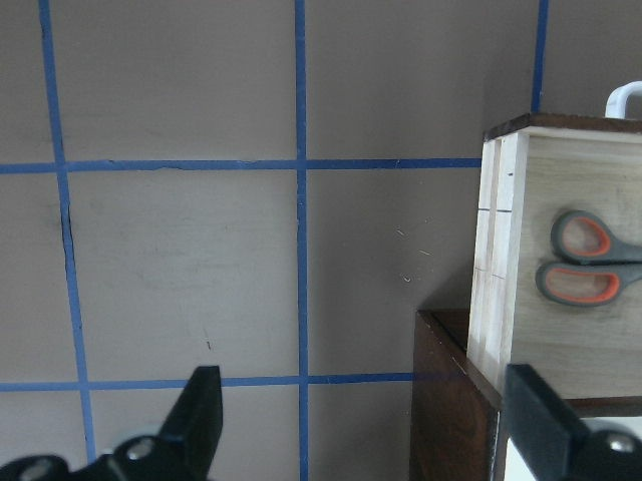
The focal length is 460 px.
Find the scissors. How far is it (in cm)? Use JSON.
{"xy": [603, 265], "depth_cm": 38.6}
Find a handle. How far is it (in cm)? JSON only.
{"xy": [583, 286], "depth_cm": 38.5}
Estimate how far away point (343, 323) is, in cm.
50.1
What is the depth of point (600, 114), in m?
0.482
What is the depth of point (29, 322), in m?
0.484
